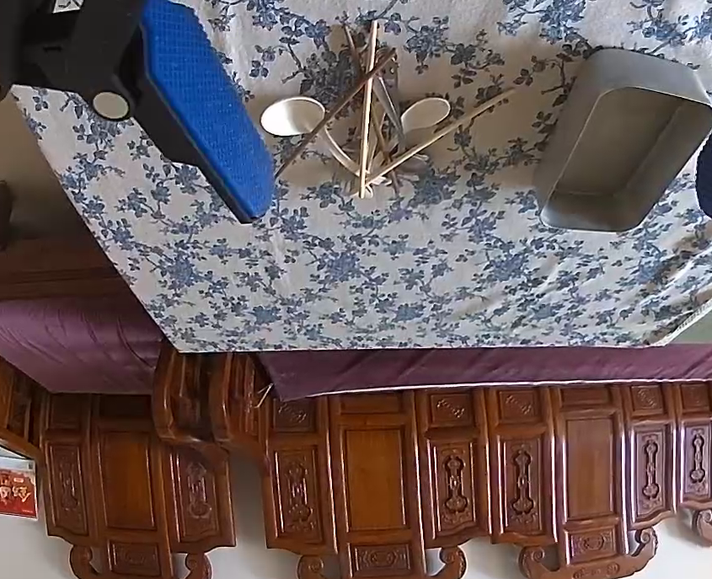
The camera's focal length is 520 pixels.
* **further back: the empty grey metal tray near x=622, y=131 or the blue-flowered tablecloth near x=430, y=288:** the blue-flowered tablecloth
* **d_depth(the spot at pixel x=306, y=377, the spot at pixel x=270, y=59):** 98.0cm
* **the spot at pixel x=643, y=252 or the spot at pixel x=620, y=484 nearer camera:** the spot at pixel x=643, y=252
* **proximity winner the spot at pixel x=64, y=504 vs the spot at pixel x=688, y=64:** the spot at pixel x=688, y=64
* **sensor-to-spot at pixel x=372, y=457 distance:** 150.5cm
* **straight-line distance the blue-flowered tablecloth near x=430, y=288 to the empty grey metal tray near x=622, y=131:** 37.7cm
